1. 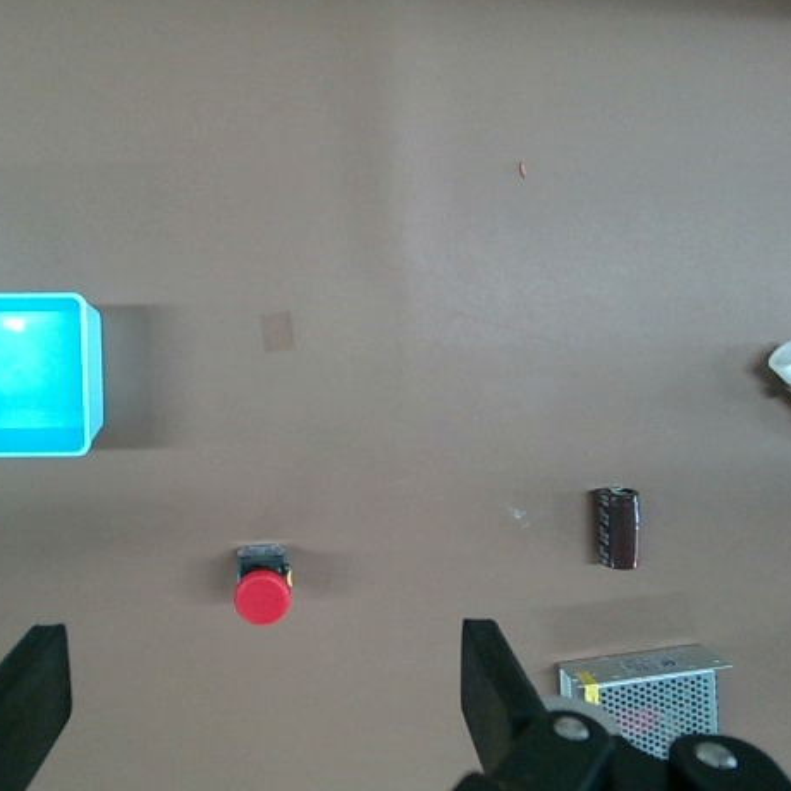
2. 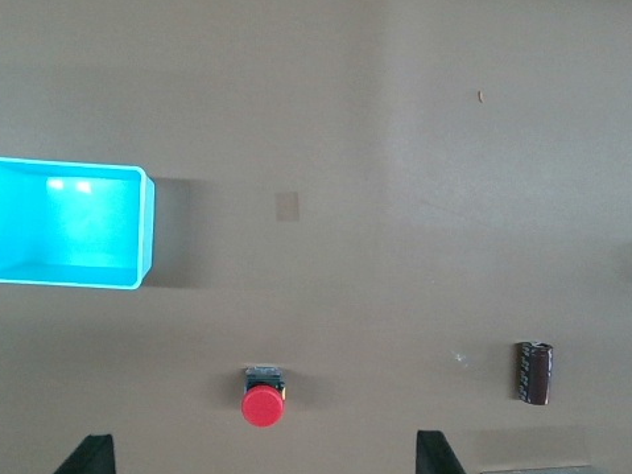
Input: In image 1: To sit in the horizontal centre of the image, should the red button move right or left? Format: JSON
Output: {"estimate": "right"}
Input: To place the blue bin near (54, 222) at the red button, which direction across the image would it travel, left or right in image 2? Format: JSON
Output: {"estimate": "right"}
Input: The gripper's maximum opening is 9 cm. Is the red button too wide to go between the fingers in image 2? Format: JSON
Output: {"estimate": false}
